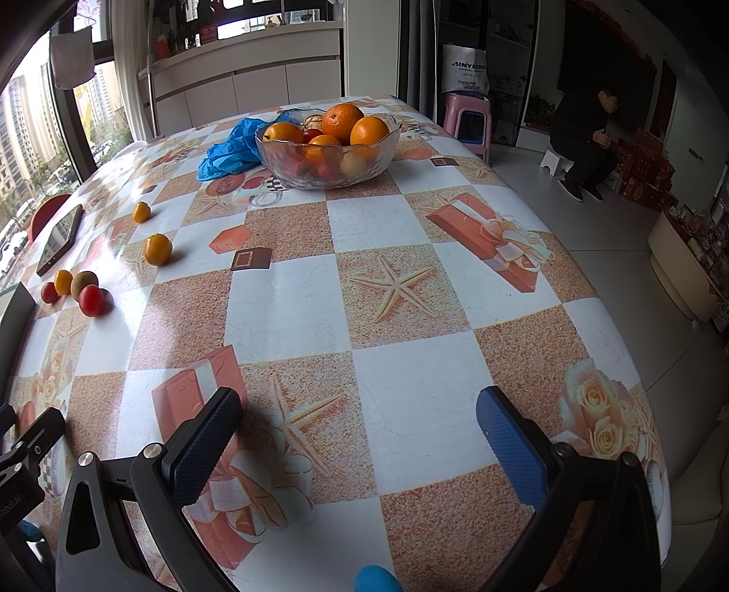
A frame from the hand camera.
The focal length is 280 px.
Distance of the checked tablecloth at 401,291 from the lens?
about 0.147 m
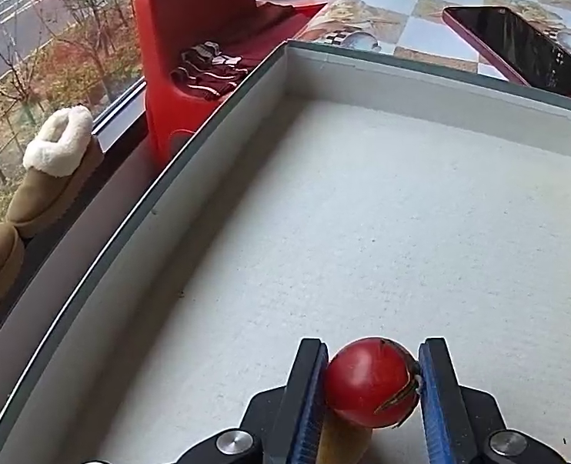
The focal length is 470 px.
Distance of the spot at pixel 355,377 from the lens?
about 0.103 m
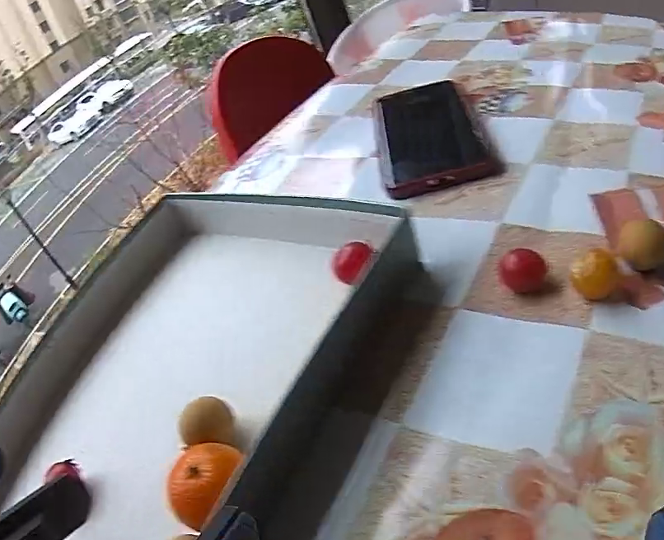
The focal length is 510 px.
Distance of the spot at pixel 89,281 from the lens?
about 0.322 m
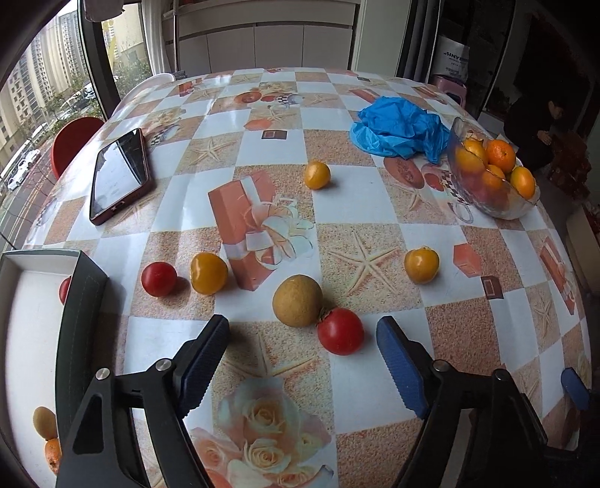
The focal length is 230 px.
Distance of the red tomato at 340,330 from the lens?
about 0.102 m
